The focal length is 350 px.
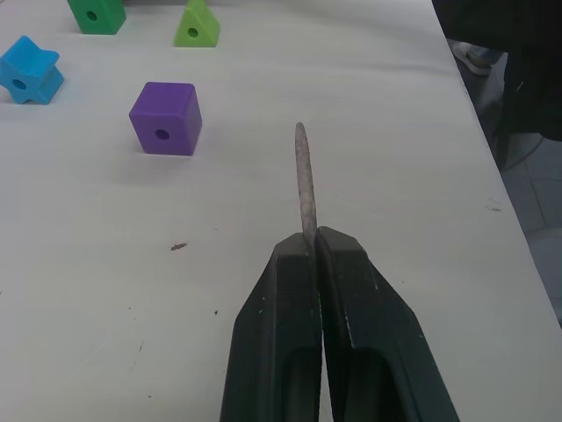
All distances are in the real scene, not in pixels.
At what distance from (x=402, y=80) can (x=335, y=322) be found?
225 mm

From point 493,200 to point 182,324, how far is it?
166 mm

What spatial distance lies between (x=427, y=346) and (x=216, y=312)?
10.0cm

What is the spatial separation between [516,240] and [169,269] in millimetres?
166

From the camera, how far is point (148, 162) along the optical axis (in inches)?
7.83

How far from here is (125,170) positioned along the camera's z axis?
0.195 metres

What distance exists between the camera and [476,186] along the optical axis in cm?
18.6

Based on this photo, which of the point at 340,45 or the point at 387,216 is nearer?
the point at 387,216

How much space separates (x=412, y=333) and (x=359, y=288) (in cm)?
1.2

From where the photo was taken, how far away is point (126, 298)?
0.490ft

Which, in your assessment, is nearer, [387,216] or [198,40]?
[387,216]

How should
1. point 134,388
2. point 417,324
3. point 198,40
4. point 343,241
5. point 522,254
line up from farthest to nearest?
point 198,40
point 522,254
point 134,388
point 343,241
point 417,324

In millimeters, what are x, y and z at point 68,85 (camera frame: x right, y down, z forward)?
(-151, -88, 243)

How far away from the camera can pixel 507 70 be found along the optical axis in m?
0.953

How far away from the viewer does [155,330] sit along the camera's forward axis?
14.1cm

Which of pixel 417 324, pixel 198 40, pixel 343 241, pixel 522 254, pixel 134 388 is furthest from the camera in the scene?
pixel 198 40

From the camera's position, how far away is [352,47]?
0.881 feet

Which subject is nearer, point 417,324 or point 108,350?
point 417,324

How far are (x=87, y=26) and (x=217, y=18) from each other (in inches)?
4.14

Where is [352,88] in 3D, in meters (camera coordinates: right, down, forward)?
(0.049, -0.084, 0.238)

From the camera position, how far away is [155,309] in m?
0.146

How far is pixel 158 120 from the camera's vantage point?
7.17 inches

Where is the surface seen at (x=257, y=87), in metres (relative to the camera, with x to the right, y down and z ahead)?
(-0.016, -0.085, 0.239)
